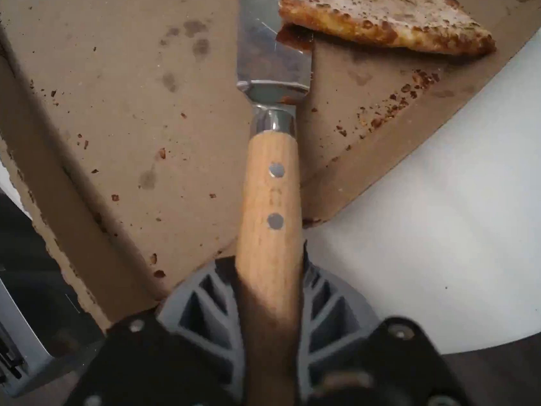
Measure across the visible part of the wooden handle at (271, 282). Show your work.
Real size ≈ 1.9 cm
Opposite edges: (240, 281), (300, 283)
Size in the image = √((300 - 240)² + (283 - 281)²) = 60 px
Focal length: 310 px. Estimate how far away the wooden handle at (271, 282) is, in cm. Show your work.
Distance from the camera = focal length × real size / size in the image = 310 × 1.9 / 60 = 9.8 cm
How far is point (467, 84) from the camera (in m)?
0.16
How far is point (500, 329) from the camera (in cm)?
15.3
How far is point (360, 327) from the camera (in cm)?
7.5
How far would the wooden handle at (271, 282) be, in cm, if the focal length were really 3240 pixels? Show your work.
Distance from the camera = focal length × real size / size in the image = 3240 × 1.9 / 60 = 102.6 cm
